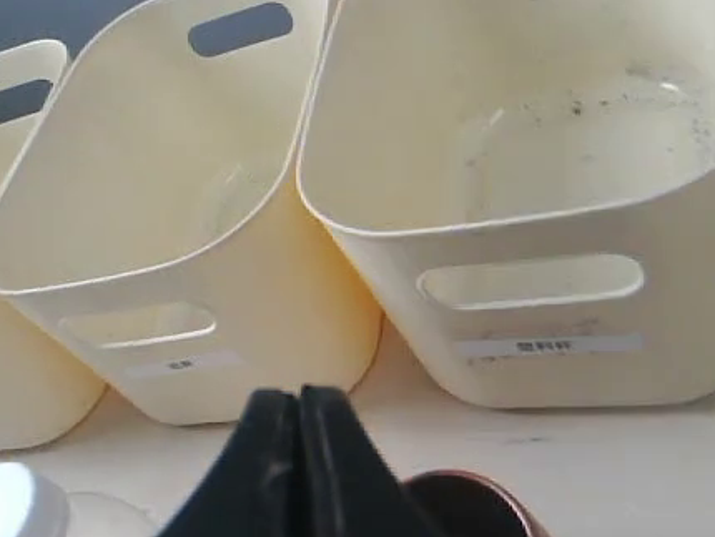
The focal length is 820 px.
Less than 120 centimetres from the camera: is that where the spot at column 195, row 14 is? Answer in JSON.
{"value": true}
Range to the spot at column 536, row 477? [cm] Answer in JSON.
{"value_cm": 37}
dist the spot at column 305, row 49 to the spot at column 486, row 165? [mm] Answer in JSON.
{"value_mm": 138}
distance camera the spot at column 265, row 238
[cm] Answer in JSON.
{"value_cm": 34}
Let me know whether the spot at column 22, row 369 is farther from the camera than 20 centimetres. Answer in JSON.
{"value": true}
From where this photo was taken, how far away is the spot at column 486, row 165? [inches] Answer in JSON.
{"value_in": 20}
